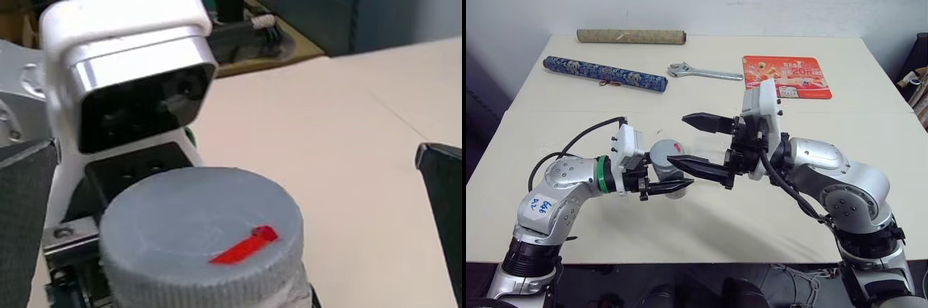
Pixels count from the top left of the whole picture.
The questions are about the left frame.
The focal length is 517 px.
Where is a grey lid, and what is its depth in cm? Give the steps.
Pixel: (199, 233)
Opposite edges: (101, 242), (302, 242)
Apparent size = 302 - 101 = 201 px
Physical size ~ 4.0 cm
Distance = focal length * physical size / apparent size = 517 * 4.0 / 201 = 10.3 cm
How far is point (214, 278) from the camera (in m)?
0.09
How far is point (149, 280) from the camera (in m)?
0.09
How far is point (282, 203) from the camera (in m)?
0.11
